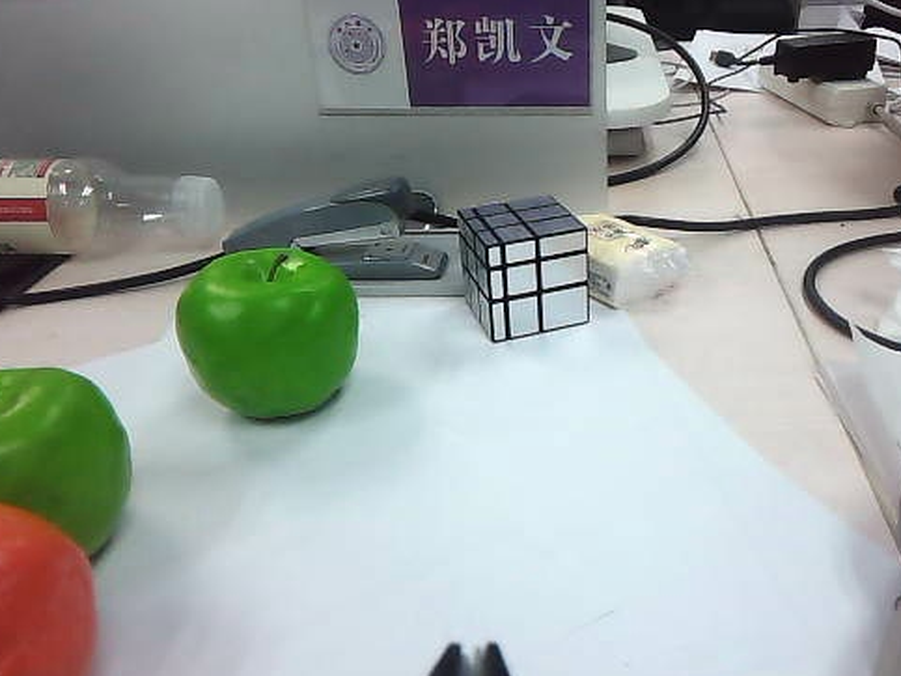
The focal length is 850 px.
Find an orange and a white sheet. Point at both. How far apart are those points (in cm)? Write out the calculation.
Orange: pixel (8, 635), depth ≈ 22.5 cm
White sheet: pixel (502, 512), depth ≈ 34.2 cm
Gap across the image ≈ 12.4 cm
Depth gap = 34.2 - 22.5 = 11.7 cm
Total distance = sqrt(gap across the image^2 + depth gap^2) = sqrt(12.4^2 + 11.7^2) = 17.0 cm
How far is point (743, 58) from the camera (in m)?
1.001
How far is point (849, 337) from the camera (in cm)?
45.4
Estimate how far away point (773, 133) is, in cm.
77.0
